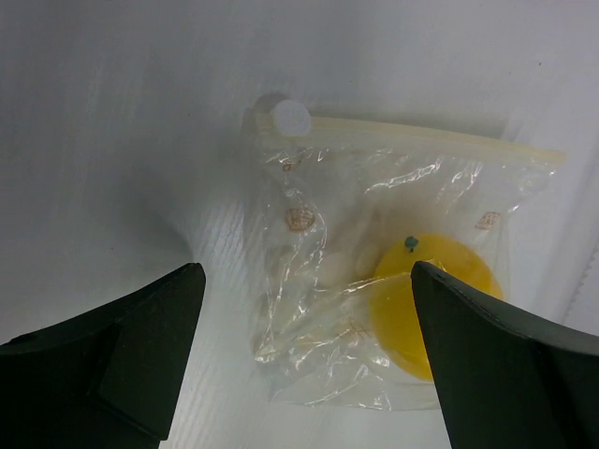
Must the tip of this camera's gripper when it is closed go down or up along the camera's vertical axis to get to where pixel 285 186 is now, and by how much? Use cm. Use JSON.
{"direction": "up", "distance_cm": 3.6}

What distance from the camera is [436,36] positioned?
0.164m

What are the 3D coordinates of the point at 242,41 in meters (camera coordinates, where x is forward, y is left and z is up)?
(0.130, 0.022, 0.066)

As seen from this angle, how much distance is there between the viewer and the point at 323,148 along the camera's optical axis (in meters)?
0.163

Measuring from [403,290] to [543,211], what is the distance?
0.161 metres

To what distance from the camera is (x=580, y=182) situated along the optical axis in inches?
10.72

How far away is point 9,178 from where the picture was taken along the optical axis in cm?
11.6

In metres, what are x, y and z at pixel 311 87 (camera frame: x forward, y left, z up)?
(0.148, -0.003, 0.056)

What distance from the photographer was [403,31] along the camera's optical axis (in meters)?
0.156

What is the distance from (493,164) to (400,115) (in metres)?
0.083

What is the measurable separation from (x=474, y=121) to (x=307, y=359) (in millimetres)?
164

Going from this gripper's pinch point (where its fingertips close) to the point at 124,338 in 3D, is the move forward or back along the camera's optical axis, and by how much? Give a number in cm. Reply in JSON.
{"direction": "back", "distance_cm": 6.3}

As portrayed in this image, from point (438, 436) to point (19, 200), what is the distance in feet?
1.261

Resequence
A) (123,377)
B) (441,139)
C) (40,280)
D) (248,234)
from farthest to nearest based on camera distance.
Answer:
(441,139), (248,234), (40,280), (123,377)

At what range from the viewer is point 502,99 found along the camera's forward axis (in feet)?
0.654

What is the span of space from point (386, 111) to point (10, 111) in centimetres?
14.1

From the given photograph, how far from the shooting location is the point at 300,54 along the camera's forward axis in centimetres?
14.1

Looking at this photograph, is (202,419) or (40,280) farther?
(202,419)

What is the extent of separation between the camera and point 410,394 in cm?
27.1

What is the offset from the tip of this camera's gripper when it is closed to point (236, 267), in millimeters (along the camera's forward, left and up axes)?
(19, 32, 0)

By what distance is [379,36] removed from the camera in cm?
15.2

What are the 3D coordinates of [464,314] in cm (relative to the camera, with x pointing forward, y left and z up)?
(10.0, -4.4, -2.5)

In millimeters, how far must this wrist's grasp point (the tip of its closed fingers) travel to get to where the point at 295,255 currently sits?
31

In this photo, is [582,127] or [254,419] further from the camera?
[582,127]

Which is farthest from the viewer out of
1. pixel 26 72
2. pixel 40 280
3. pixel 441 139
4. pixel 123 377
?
pixel 441 139

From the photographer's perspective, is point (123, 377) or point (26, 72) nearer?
point (123, 377)

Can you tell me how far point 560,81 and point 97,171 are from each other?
0.250m
